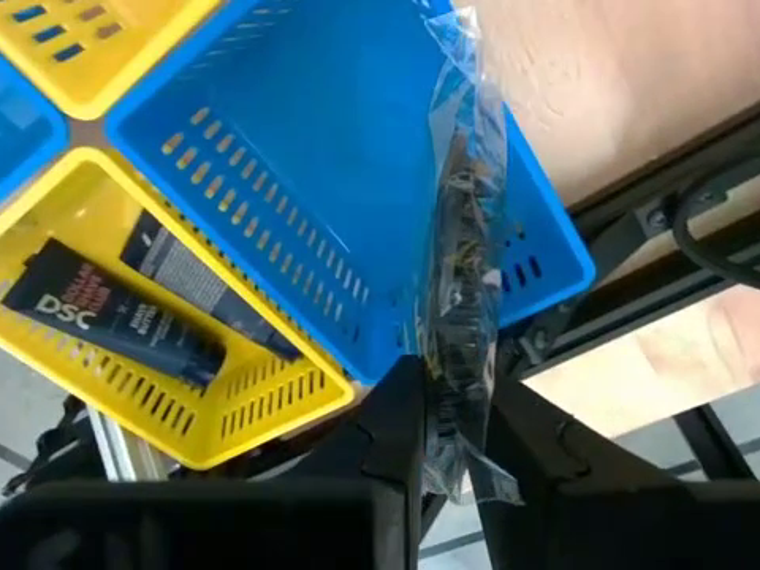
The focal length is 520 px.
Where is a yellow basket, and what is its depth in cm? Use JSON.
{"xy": [268, 395], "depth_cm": 28.0}
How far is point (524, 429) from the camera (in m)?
0.071
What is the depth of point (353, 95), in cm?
21.5
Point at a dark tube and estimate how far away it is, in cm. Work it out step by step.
Location: (64, 293)
Opposite edges: (105, 348), (131, 290)
Span in the image = sqrt((131 - 105)**2 + (348 - 290)**2) = 64 px
Actual span ~ 3.2 cm
Depth = focal length * actual span / span in the image = 520 * 3.2 / 64 = 26.0 cm
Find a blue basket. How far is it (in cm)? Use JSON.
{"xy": [271, 124], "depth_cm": 22.2}
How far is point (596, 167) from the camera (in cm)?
23.7
